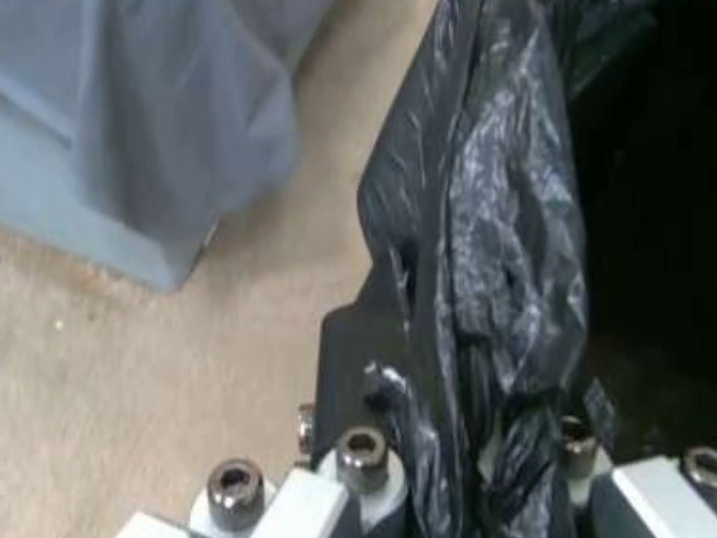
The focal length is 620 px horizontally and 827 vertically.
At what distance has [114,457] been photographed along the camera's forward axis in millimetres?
493

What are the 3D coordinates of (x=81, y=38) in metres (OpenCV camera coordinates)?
(-0.161, -0.100, 0.361)

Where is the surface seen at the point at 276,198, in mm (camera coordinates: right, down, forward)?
(-83, -52, 626)

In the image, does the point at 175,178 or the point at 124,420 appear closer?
the point at 175,178

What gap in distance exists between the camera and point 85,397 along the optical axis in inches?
20.53

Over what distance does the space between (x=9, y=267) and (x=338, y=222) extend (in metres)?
0.322

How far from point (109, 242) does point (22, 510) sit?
181mm

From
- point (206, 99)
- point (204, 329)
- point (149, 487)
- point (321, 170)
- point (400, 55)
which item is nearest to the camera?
point (206, 99)

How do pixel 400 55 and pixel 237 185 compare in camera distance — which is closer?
pixel 237 185

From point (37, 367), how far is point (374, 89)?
1.327ft

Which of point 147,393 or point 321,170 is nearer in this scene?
point 147,393

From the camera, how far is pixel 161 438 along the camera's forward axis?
1.642 feet

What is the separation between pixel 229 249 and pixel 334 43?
10.07 inches

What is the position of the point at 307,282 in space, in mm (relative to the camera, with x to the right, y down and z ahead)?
(-47, 10, 574)

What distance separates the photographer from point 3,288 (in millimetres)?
581

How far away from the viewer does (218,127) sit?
429 mm

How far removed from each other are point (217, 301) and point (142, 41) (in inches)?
9.01

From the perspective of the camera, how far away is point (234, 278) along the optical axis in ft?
1.898

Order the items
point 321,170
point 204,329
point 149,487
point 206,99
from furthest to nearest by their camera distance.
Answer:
point 321,170, point 204,329, point 149,487, point 206,99

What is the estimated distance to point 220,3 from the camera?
1.298 ft

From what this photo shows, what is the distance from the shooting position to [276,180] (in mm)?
448

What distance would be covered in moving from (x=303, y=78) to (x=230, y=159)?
0.296 metres

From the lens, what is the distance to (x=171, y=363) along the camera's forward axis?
535 mm
